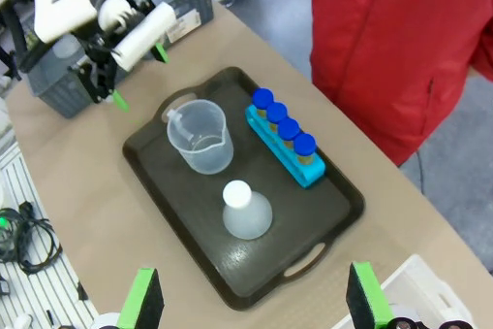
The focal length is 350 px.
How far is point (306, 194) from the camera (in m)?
0.61
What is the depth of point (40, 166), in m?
0.70
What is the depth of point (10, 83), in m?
1.95
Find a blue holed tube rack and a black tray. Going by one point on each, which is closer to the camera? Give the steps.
Blue holed tube rack: pixel (294, 148), depth ≈ 51.9 cm
Black tray: pixel (243, 269), depth ≈ 57.5 cm
Compare the depths: 51.9 < 57.5
Answer: blue holed tube rack
